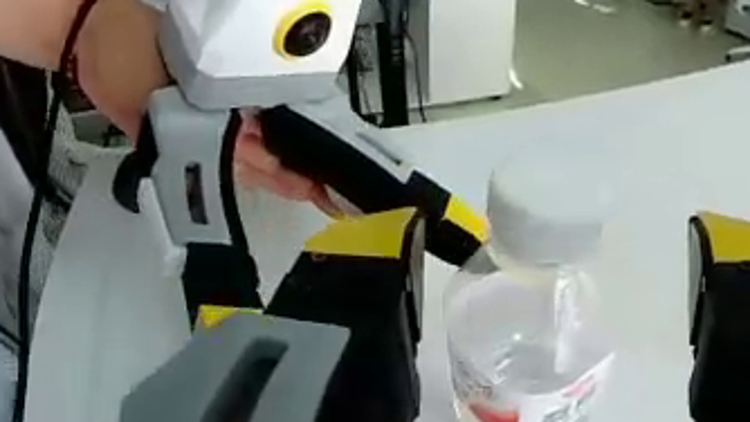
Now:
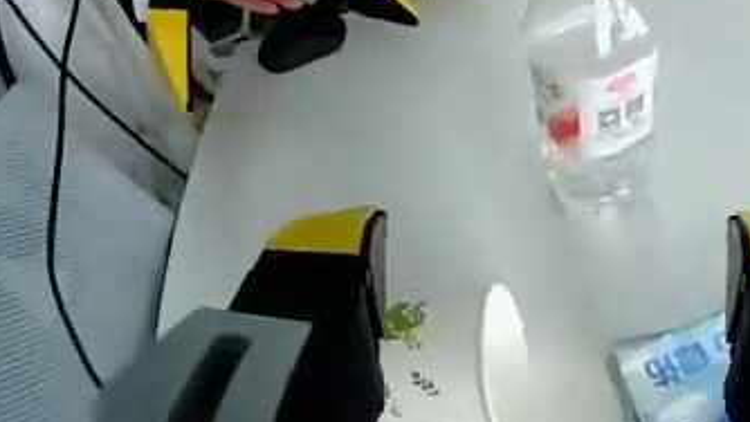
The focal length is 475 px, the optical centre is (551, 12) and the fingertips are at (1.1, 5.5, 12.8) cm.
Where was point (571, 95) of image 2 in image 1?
[511, 401]
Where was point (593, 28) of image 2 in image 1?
[551, 349]
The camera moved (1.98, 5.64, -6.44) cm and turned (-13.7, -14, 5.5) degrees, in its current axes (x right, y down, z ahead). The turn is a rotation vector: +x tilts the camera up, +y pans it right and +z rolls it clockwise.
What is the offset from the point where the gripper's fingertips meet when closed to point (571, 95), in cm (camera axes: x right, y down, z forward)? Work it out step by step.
Same point in image 1: (511, 401)
Lens distortion: too large to triangulate
Estimated depth: about 19.8 cm
Right of the camera = (x - centre x) * depth / focal length = (571 - 551) * 19.8 / 475 = 0.8 cm
Down from the camera = (y - centre y) * depth / focal length = (95 - 12) * 19.8 / 475 = 3.5 cm
From the fingertips = (right, down, depth) - fingertips = (0.8, 3.5, 19.8) - (1.1, 5.5, 12.8) = (-0.3, -2.0, 7.0) cm
Between the fingers? no
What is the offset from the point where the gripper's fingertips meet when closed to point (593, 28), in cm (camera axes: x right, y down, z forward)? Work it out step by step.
Same point in image 1: (551, 349)
Lens distortion: too large to triangulate
Estimated depth: about 18.9 cm
Right of the camera = (x - centre x) * depth / focal length = (593 - 551) * 18.9 / 475 = 1.7 cm
Down from the camera = (y - centre y) * depth / focal length = (28 - 12) * 18.9 / 475 = 0.6 cm
From the fingertips = (right, down, depth) - fingertips = (1.7, 0.6, 18.9) - (1.1, 5.5, 12.8) = (0.6, -4.9, 6.1) cm
Between the fingers? no
